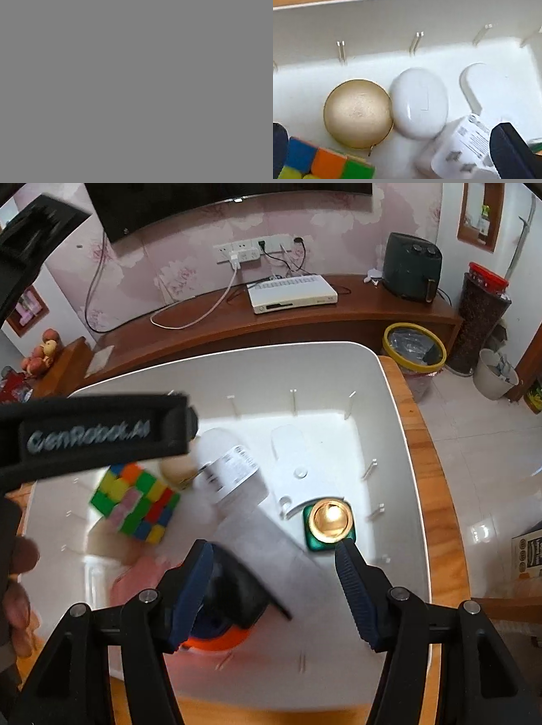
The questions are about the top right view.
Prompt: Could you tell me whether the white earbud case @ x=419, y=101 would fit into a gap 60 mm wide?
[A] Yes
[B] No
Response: [A]

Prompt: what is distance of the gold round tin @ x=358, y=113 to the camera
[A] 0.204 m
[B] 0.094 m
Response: [A]

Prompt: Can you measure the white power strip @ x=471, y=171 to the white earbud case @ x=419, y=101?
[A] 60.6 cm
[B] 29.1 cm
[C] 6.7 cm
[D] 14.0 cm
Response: [C]

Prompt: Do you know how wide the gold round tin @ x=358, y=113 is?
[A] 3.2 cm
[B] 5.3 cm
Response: [B]

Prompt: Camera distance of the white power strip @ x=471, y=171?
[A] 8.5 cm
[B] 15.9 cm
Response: [B]

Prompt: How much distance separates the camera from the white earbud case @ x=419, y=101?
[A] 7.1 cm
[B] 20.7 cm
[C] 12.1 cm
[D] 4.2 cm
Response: [B]

